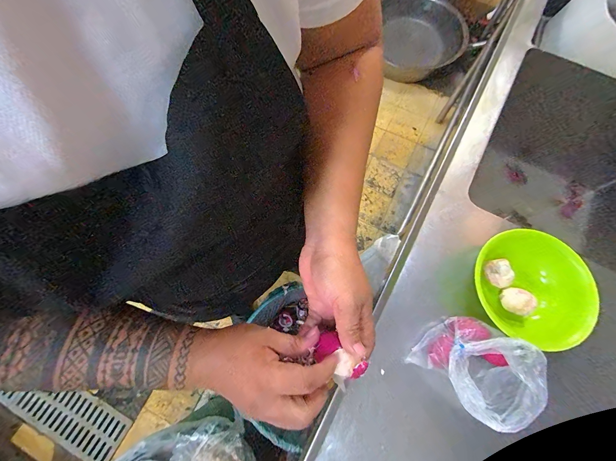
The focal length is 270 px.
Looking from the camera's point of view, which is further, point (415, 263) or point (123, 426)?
point (123, 426)

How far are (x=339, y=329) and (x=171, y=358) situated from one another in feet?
0.56

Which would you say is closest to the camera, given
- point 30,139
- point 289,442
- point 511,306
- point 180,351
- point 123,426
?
point 30,139

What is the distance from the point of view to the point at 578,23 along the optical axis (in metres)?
0.86

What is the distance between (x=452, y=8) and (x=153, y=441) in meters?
2.49

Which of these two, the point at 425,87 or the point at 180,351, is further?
the point at 425,87

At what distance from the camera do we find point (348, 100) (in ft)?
0.98

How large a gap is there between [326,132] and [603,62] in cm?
110.2

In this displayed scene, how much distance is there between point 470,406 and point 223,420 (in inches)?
23.79

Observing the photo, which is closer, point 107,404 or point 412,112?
point 107,404

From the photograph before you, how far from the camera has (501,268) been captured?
45.4cm

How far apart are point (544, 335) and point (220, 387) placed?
505mm

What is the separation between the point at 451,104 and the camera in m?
1.66

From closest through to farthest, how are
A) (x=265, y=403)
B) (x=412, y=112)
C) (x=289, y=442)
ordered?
(x=265, y=403) → (x=289, y=442) → (x=412, y=112)

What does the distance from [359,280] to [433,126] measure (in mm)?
1685

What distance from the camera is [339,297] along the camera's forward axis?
0.27 metres

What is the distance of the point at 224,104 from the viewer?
0.29m

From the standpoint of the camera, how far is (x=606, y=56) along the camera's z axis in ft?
2.63

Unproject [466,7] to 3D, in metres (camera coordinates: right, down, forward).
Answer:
(0.981, -1.381, 1.653)

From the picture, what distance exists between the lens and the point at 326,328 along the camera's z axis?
0.33 m

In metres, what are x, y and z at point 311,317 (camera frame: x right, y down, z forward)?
(0.004, 0.109, 0.333)

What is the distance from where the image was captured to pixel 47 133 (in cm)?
13.2

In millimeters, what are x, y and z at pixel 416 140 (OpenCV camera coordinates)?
(658, -547, 1622)
